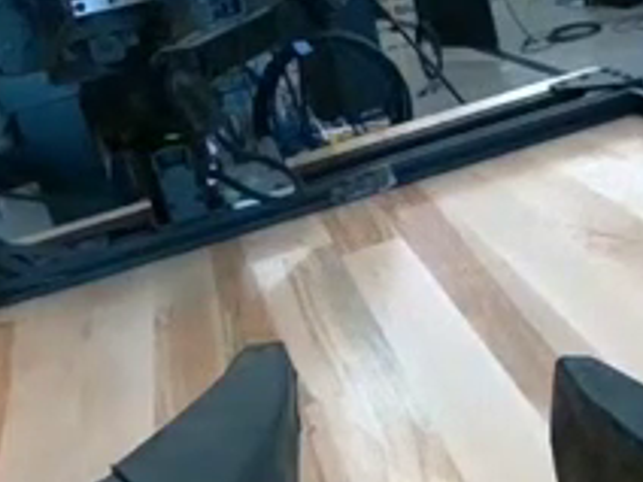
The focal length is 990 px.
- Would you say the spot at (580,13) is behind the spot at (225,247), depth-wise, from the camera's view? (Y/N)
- Y
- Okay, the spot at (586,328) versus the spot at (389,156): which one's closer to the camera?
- the spot at (586,328)
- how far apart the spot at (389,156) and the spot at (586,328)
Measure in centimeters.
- about 37.0 cm
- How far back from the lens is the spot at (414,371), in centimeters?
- about 50.0 cm
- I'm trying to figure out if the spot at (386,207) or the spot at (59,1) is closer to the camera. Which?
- the spot at (59,1)
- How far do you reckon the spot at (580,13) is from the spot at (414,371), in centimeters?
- about 466.7 cm
